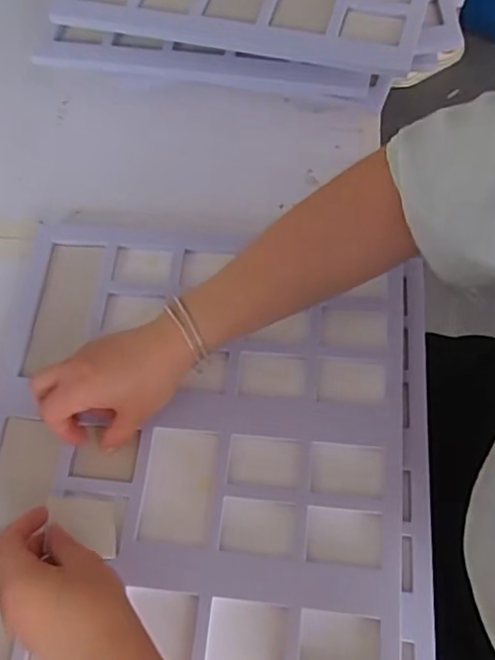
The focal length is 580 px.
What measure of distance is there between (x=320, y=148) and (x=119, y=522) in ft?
1.44

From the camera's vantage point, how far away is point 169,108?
2.063 feet

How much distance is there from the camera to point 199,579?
42.5cm

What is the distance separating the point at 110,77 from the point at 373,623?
0.56m

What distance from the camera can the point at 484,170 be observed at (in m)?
0.32

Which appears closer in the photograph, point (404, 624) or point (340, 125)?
point (404, 624)

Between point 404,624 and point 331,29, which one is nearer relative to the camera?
point 404,624

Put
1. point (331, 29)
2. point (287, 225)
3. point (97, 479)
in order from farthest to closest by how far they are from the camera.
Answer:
point (331, 29) > point (97, 479) > point (287, 225)

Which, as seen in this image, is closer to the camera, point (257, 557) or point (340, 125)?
point (257, 557)

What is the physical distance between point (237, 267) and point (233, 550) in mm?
212

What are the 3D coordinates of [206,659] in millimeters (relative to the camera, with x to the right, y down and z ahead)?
(-30, 233, 400)

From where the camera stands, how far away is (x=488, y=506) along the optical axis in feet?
1.39

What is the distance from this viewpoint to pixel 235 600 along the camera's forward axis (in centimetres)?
41.8

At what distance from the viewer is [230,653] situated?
1.321ft

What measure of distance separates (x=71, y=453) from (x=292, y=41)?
16.18 inches

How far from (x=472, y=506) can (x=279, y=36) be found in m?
0.43

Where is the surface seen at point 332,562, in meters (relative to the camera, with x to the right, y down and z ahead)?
(0.062, 0.173, 0.428)

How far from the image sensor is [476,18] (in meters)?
1.48

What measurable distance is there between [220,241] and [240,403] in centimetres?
16.0

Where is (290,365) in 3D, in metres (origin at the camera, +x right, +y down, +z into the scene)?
(0.035, 0.031, 0.495)

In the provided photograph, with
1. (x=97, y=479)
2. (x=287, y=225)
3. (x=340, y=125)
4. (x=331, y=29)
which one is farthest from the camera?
(x=340, y=125)

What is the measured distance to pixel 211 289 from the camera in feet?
1.34

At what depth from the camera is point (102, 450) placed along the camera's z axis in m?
0.47
